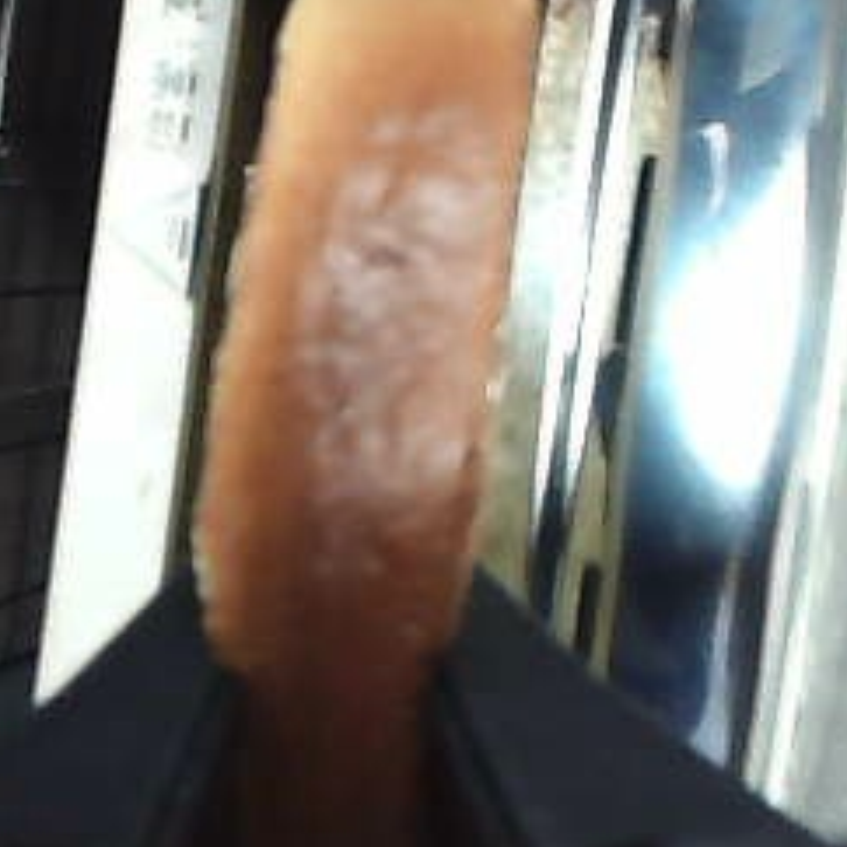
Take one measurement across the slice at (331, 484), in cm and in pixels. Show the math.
Actual size: about 1.7 cm
Endpoints: (204, 468), (482, 503)
Size in pixels = sqrt((482 - 204)^2 + (503 - 468)^2) = 280 px
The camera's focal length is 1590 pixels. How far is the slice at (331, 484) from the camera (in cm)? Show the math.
Depth = focal length * actual size / size in pixels = 1590 * 1.7 / 280 = 9.7 cm
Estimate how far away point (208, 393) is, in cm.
18.9
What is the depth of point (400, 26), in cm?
9.6
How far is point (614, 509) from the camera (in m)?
0.175
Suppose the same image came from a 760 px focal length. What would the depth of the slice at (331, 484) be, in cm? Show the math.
Depth = focal length * actual size / size in pixels = 760 * 1.7 / 280 = 4.6 cm
